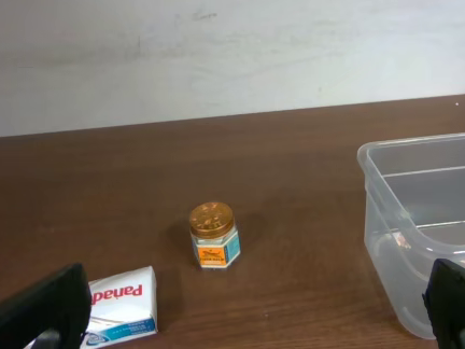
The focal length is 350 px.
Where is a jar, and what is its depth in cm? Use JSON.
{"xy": [211, 219], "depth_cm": 29.8}
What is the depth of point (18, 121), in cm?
60.2
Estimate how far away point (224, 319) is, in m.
0.272
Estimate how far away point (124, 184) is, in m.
0.450
